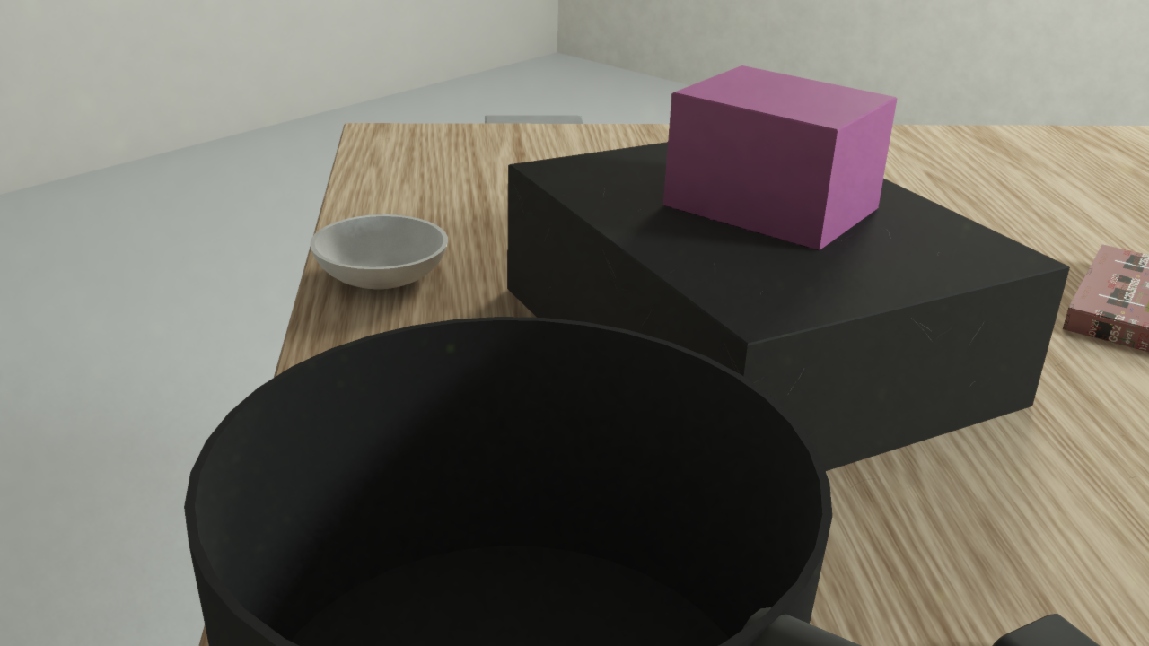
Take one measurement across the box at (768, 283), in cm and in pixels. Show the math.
Physical size ≈ 32.8 cm
Endpoints: (516, 163), (1028, 407)
Size in pixels = √((1028 − 516)² + (407 − 163)²) = 567 px
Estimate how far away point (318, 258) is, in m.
0.70
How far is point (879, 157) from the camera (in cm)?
60.9
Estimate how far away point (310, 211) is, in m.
3.00
